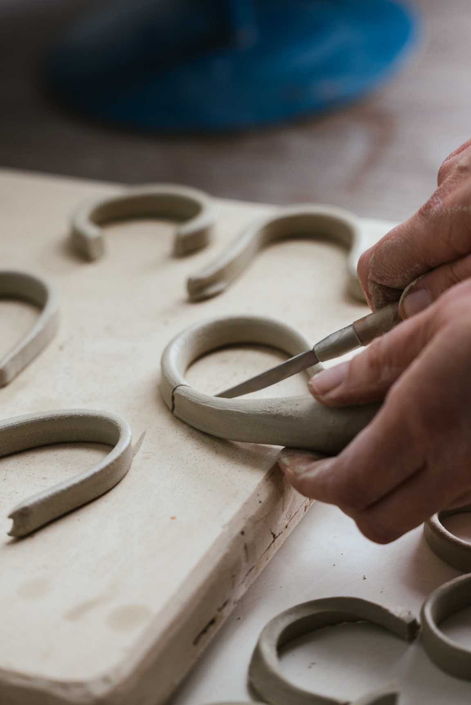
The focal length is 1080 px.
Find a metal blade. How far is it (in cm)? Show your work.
Location: (272, 375)
Edges: (214, 395), (315, 356)
Size in the image = sqrt((315 - 214)^2 + (395 - 356)^2) = 108 px
True size ≈ 4.7 cm
Depth = focal length * true size / size in the image = 1080 * 4.7 / 108 = 47.0 cm
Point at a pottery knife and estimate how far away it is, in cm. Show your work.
Location: (323, 350)
Edges: (214, 395), (398, 312)
Size in the image = sqrt((398 - 214)^2 + (395 - 312)^2) = 202 px
True size ≈ 8.5 cm
Depth = focal length * true size / size in the image = 1080 * 8.5 / 202 = 45.4 cm
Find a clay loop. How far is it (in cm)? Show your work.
Location: (256, 413)
Edges: (164, 350), (353, 436)
Size in the image = sqrt((353 - 164)^2 + (436 - 350)^2) = 208 px
True size ≈ 8.8 cm
Depth = focal length * true size / size in the image = 1080 * 8.8 / 208 = 45.7 cm
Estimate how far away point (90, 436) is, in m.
0.480
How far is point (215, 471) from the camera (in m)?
0.457
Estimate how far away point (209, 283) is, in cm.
58.0
